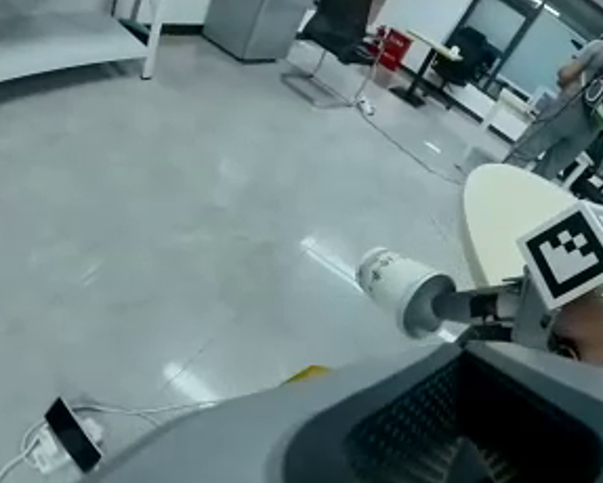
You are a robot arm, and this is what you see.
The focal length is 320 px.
Next: the cup at column 391, row 284 or the surface at column 438, row 131, which is closer to the camera? Answer: The cup at column 391, row 284
Next: the surface at column 354, row 211 or the surface at column 236, row 313, which is closer to the camera? Answer: The surface at column 236, row 313
Next: the surface at column 488, row 154 or the surface at column 293, row 24, which is closer to the camera? Answer: The surface at column 293, row 24
Next: the surface at column 532, row 9 or the surface at column 200, row 11, which is closer to the camera? Answer: The surface at column 200, row 11
Calculate the distance from the cup at column 391, row 284 to the surface at column 200, row 11. (Unit: metres) Answer: 2.94 m
Calculate the distance from the surface at column 236, row 313 to the surface at column 532, row 9. (Unit: metres) Answer: 5.33 m
